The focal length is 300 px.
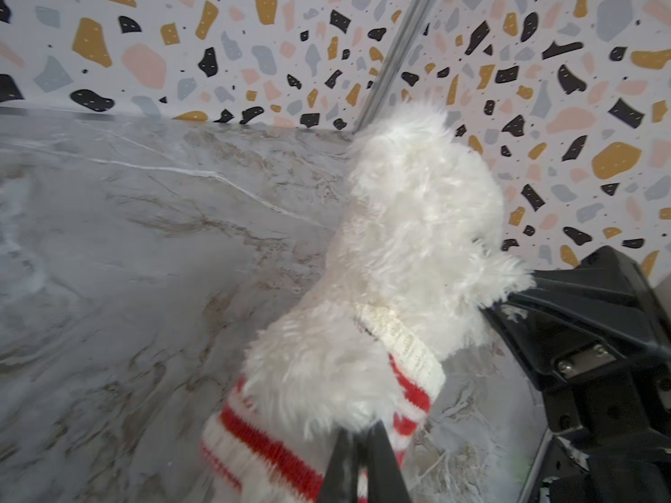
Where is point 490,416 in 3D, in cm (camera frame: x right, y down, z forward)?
(23.0, 22.8, 41.9)

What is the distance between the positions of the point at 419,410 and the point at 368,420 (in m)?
0.070

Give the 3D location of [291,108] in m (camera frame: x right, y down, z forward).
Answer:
(-0.091, -0.290, 0.689)

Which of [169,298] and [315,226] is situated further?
[315,226]

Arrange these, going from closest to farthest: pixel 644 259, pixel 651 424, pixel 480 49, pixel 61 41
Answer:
pixel 651 424 < pixel 61 41 < pixel 644 259 < pixel 480 49

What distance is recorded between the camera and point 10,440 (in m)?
0.234

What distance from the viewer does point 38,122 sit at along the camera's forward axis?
1.381ft

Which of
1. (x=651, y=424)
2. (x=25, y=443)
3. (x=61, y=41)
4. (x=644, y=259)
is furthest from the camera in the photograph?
(x=644, y=259)

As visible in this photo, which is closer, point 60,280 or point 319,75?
point 60,280

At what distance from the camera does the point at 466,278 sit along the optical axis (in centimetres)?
14.1

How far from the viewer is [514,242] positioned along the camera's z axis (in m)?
0.640

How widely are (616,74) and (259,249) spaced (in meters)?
0.652

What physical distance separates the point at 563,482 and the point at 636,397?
330 millimetres

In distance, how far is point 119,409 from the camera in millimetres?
268

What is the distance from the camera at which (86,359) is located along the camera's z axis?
282 millimetres

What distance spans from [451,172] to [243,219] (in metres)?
0.367

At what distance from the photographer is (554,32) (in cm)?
54.0

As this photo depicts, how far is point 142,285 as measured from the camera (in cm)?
34.1

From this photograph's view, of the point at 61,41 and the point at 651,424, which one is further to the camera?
the point at 61,41

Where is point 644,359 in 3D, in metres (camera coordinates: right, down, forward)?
(0.148, 0.048, 0.130)

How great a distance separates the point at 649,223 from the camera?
0.487 meters

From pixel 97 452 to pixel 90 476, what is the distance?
0.050 feet

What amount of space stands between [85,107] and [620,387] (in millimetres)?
666
